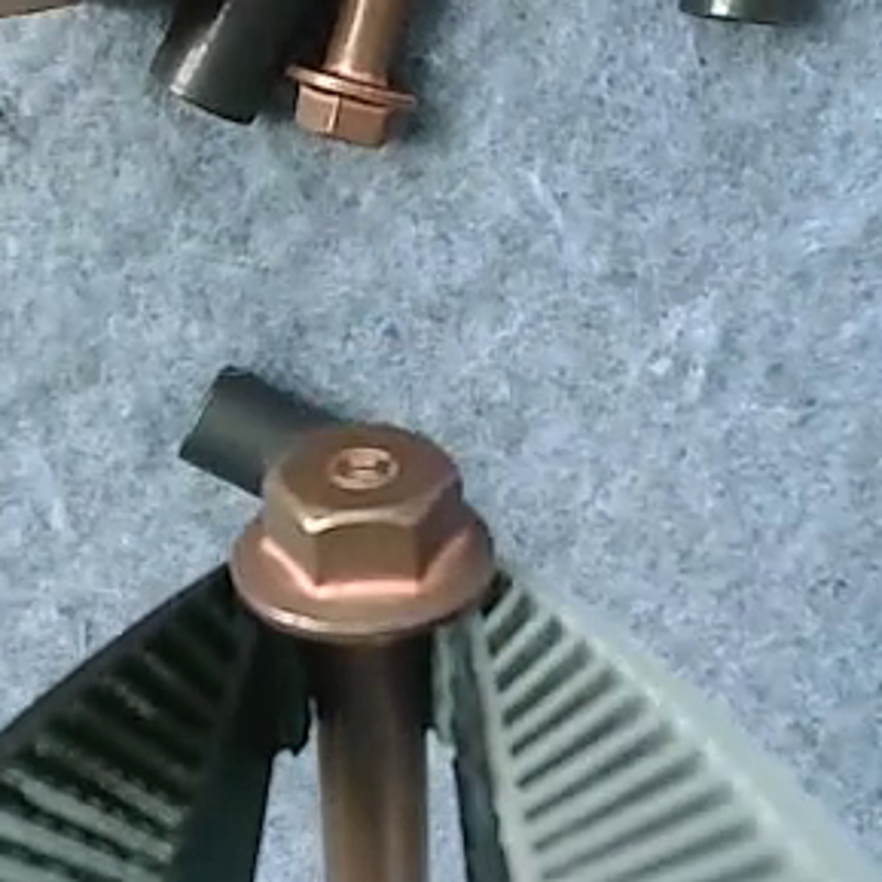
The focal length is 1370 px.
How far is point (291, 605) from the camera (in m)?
0.12
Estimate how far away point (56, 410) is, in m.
0.24
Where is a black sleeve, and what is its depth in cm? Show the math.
Location: (236, 431)
Endpoints: (234, 484), (282, 388)
Size in pixels = √((282 - 234)² + (484 - 388)²) = 107 px
Actual size ≈ 1.8 cm
Depth = focal length · actual size / size in pixels = 1370 · 1.8 / 107 = 23.0 cm
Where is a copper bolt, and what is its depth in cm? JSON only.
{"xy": [364, 538], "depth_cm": 11.4}
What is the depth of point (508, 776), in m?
0.10
